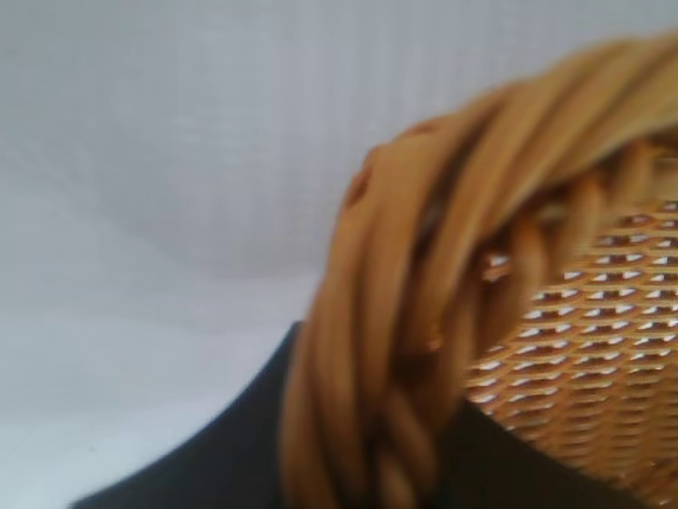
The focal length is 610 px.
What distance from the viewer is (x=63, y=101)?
0.185 metres

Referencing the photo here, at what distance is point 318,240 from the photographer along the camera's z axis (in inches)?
8.86

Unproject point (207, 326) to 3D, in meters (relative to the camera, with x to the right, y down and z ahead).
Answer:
(-0.048, 0.026, 0.229)

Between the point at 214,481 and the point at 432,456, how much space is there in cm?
2.4

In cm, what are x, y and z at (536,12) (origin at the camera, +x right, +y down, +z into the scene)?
(6.8, -8.4, 20.8)

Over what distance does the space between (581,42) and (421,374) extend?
0.173 metres

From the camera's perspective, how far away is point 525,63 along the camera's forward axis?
0.708ft

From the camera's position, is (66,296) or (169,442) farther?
(169,442)

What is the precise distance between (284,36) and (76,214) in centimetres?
8.8

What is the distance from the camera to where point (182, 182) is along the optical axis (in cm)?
20.4

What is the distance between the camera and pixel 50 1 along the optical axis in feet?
0.569

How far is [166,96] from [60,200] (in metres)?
0.047

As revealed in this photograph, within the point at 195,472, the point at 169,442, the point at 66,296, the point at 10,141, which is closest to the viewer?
the point at 195,472

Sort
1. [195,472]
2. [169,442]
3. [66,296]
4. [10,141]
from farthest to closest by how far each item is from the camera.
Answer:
1. [169,442]
2. [66,296]
3. [10,141]
4. [195,472]

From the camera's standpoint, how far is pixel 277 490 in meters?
0.062

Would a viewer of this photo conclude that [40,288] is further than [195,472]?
Yes

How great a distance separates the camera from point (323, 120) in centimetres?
20.6

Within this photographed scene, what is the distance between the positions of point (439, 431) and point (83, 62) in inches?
6.20

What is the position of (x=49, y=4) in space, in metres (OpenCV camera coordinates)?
(-0.082, -0.071, 0.174)

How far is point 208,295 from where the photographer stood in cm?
22.3

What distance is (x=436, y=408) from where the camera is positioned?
0.277 ft

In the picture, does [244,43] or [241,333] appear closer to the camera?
[244,43]

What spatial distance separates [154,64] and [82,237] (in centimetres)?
6.1
